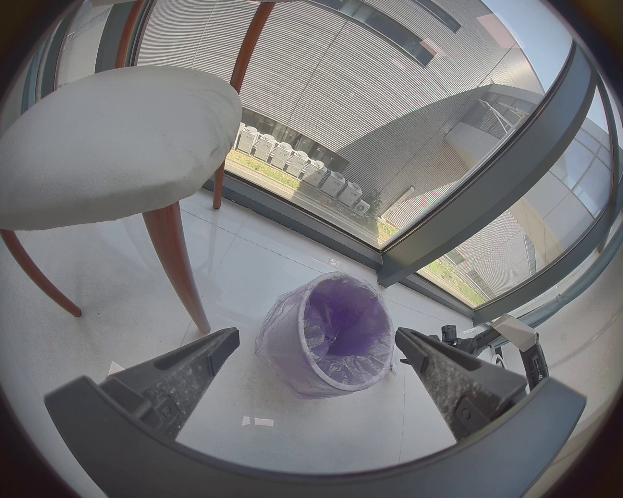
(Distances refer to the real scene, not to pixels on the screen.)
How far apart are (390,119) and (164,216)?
0.587 metres

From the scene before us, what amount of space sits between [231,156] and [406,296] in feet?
3.485

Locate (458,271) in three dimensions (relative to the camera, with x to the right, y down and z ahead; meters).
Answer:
(0.953, 0.143, 0.877)

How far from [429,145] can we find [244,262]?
0.711 metres

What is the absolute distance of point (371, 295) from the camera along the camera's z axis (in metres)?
0.354

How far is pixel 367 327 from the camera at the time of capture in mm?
348

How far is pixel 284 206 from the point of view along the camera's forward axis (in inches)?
25.83

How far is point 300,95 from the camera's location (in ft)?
1.279

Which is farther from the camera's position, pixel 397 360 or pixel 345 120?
pixel 397 360

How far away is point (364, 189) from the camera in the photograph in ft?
1.974

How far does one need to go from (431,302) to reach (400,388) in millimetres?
648

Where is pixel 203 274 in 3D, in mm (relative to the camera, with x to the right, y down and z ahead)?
(-306, 69, 426)

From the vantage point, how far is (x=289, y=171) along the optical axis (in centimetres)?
59.3

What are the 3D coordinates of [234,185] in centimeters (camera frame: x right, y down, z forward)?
(-29.5, -24.5, 58.8)

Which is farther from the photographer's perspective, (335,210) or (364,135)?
(335,210)

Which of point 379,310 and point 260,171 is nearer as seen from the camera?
point 379,310

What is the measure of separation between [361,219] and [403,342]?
0.665m

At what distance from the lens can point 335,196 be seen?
0.647 m

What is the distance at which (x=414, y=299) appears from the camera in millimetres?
851

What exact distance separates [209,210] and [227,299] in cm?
32.9

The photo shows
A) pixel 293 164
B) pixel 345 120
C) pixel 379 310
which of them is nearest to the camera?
pixel 379 310

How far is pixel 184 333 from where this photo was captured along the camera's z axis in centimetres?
32.2

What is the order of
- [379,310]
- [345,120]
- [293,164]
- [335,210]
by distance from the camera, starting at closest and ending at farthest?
[379,310]
[345,120]
[293,164]
[335,210]
